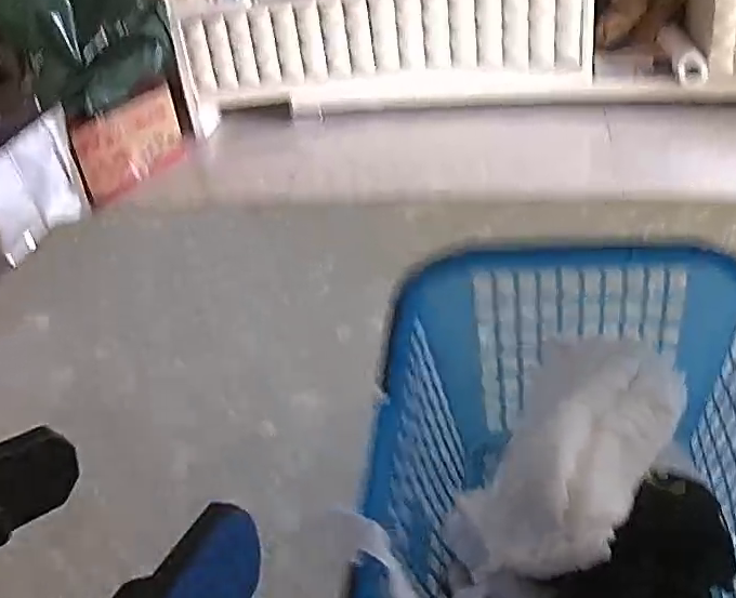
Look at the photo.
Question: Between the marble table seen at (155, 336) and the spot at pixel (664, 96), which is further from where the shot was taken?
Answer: The spot at pixel (664, 96), it's more distant.

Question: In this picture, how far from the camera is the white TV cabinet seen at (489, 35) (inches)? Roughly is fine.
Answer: I'd estimate 63 inches.

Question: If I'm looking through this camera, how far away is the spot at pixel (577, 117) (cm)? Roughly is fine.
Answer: 164 centimeters from the camera.

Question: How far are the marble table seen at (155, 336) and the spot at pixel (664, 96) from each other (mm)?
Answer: 1573 millimeters or so.

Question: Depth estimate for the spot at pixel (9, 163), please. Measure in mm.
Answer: Roughly 1139 millimeters.

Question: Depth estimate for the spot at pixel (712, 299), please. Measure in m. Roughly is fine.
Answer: 0.28 meters or so.

